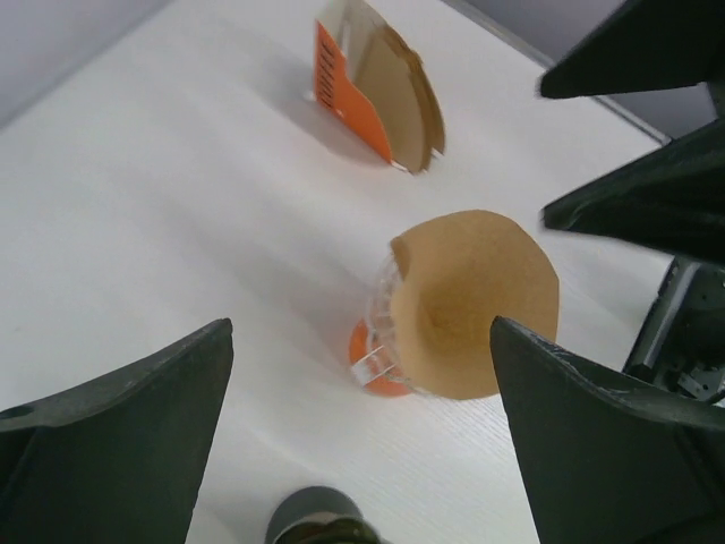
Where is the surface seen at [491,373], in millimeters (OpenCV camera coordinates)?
(66, 52, 235)

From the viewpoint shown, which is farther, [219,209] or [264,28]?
[264,28]

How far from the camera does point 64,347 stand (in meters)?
0.412

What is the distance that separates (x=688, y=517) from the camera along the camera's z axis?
6.3 centimetres

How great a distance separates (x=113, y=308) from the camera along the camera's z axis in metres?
0.429

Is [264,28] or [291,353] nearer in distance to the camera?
[291,353]

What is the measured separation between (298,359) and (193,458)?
0.328 m

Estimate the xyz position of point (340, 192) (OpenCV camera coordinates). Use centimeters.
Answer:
(-3.0, -9.5, 50.4)

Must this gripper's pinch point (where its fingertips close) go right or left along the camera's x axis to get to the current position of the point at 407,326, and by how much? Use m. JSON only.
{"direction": "right", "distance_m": 0.025}

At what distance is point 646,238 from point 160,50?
565 mm

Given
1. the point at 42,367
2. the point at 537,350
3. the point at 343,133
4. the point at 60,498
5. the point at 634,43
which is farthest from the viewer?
the point at 343,133

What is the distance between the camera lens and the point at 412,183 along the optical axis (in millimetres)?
521

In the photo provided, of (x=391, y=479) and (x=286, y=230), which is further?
(x=286, y=230)

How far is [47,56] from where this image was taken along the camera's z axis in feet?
1.579

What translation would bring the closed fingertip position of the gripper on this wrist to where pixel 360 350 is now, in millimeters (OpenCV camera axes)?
(-4, 57, 292)

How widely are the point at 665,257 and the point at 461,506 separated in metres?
0.389

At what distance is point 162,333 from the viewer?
42.8 centimetres

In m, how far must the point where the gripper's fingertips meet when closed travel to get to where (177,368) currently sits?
0.062

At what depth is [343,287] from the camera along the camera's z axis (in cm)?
47.0

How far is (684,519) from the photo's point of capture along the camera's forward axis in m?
0.063

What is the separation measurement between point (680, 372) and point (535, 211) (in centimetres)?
24.0

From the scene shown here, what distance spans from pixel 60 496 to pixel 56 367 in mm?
420

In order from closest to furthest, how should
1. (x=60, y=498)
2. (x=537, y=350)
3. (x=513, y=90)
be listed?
(x=60, y=498) → (x=537, y=350) → (x=513, y=90)

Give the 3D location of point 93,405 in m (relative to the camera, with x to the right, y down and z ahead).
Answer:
(-0.049, 0.023, 0.079)

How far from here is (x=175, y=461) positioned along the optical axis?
0.341ft

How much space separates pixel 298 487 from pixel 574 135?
0.537m

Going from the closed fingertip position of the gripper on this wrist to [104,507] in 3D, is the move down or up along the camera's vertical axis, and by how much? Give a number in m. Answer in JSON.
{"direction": "down", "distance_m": 0.023}
